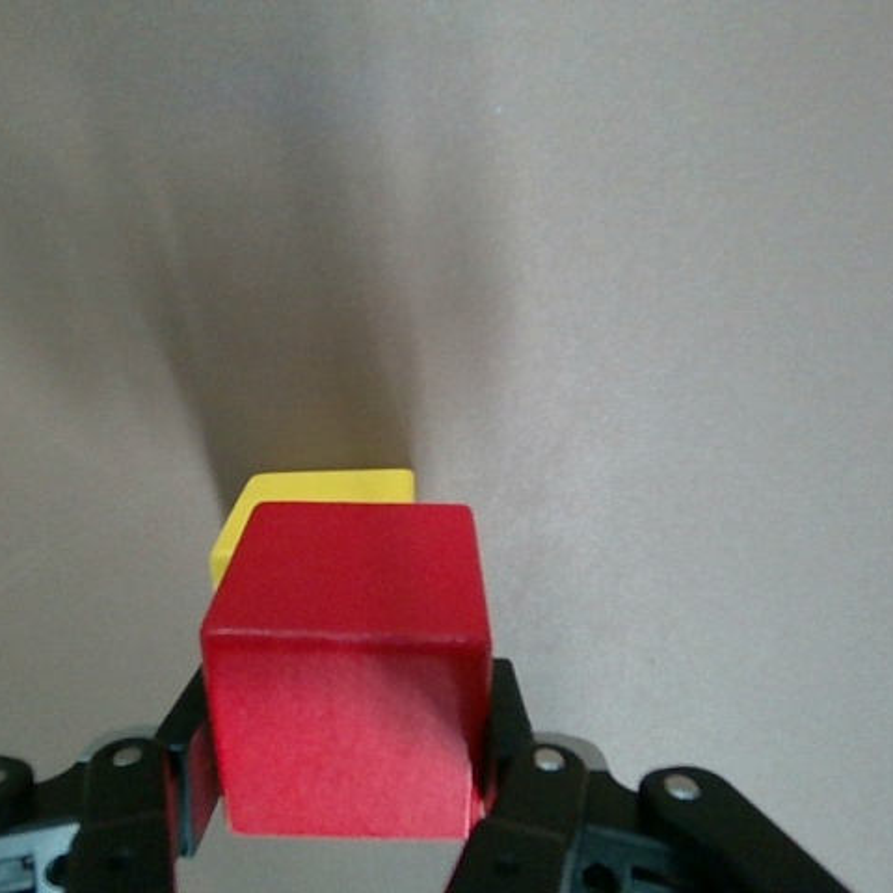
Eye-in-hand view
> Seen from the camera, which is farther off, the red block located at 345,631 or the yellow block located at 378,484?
the yellow block
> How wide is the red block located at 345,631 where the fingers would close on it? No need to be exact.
48 mm
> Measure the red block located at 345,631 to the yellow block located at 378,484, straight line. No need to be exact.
82 mm
